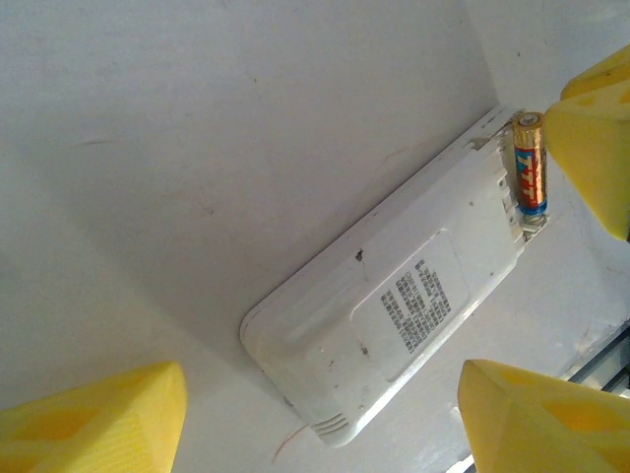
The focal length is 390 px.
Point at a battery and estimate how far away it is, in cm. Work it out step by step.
Pixel: (528, 163)
Endpoints: (526, 111), (535, 223)
Size in pixels = sqrt((535 - 526)^2 + (223 - 111)^2) = 112 px
True size: about 4.0 cm
Depth = focal length * true size / size in pixels = 390 * 4.0 / 112 = 13.9 cm
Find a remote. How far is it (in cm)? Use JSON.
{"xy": [336, 334], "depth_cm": 10.4}
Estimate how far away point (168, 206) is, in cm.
9.3
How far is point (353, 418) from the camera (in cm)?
11.2
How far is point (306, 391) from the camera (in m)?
0.106
